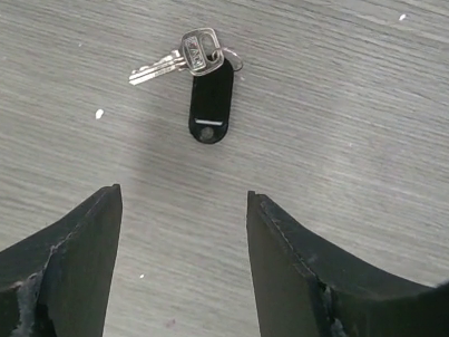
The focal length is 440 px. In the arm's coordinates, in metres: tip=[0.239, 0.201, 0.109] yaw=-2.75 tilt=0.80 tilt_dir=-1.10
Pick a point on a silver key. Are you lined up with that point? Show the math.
Silver key: pixel (199, 57)
Spot straight below the gripper: (197, 167)
Offset right in the picture ≈ 0.000 m
Offset up in the picture ≈ 0.061 m
Picture right, in the arm's axes = (cos(yaw), sin(yaw)) = (cos(-2.75), sin(-2.75)) = (-0.924, -0.382)
Picture up, in the arm's axes = (-sin(yaw), cos(yaw)) = (0.382, -0.924)
Move = offset right × picture right + offset up × picture up = 0.000 × (-0.924, -0.382) + 0.061 × (0.382, -0.924) = (0.023, -0.056) m
Goal = tip + move = (0.239, 0.201) + (0.023, -0.056) = (0.262, 0.145) m
Distance to move = √(0.023² + (-0.056)²) = 0.061 m
Lined up (within 0.02 m)? 0.061 ≥ 0.02, so no
